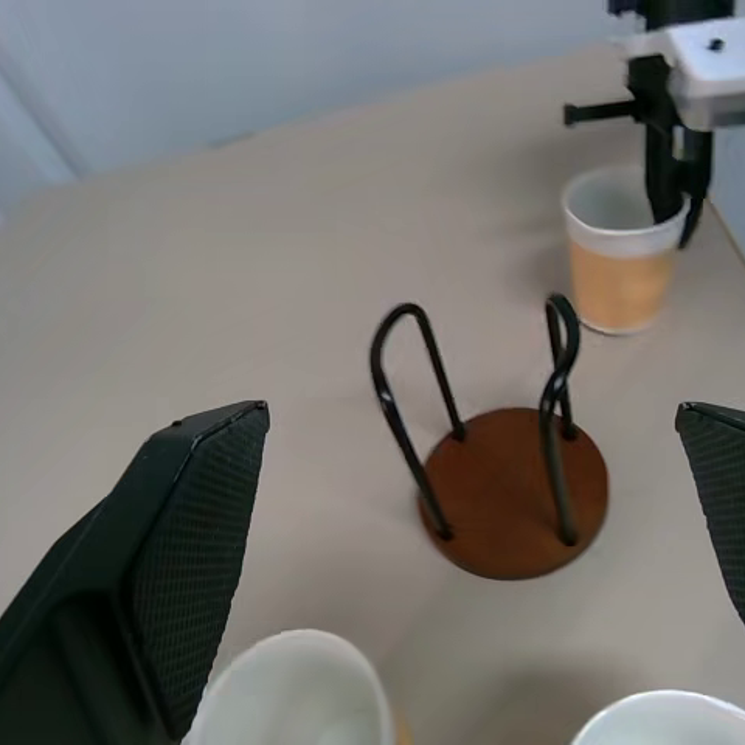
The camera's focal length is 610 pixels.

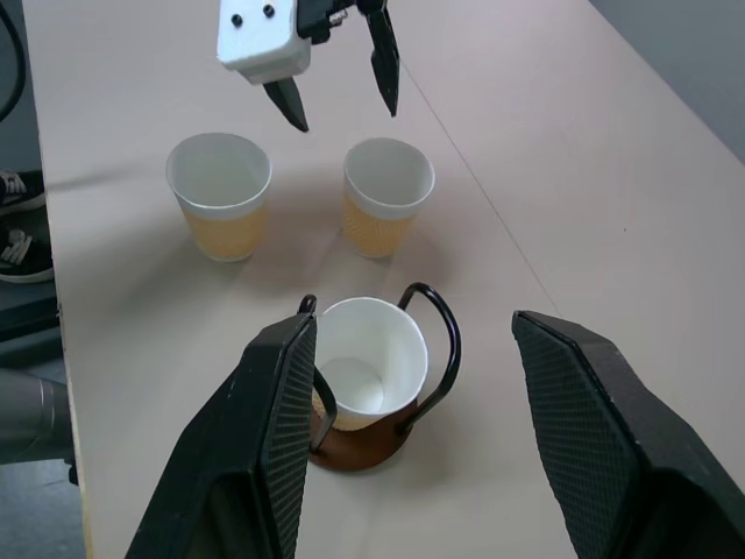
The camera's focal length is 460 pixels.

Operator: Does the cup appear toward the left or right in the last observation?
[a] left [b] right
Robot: a
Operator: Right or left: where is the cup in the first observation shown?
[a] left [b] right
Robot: b
